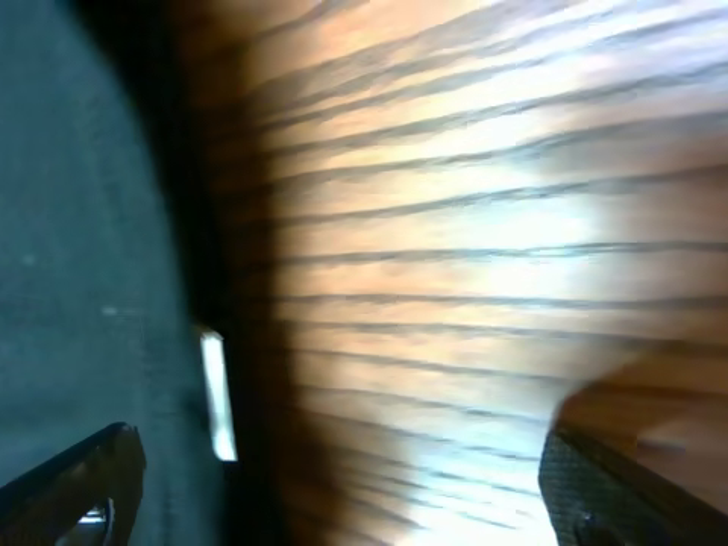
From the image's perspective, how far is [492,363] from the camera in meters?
0.10

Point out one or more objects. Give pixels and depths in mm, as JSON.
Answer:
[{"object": "small white label", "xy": [217, 396], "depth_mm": 134}]

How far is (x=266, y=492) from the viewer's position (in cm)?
13.9

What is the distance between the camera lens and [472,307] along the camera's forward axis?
0.10 m

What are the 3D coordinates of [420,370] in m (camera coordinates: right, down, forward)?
(0.013, 0.022, 0.112)

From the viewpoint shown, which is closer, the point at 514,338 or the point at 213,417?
the point at 514,338

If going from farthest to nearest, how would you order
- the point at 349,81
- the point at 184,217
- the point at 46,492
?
the point at 184,217, the point at 349,81, the point at 46,492

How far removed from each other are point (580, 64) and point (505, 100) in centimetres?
1.3

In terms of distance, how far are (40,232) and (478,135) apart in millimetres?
128

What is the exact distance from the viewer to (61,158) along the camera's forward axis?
0.14 m

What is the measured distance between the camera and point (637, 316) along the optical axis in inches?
3.55

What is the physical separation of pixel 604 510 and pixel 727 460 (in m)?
0.03

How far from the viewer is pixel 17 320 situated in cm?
15.0

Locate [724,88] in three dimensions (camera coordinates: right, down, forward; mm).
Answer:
(57, -29, 79)

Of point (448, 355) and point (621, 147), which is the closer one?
point (621, 147)

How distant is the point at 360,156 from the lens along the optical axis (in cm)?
10.9

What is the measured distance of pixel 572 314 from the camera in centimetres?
9.5

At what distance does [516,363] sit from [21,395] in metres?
0.15
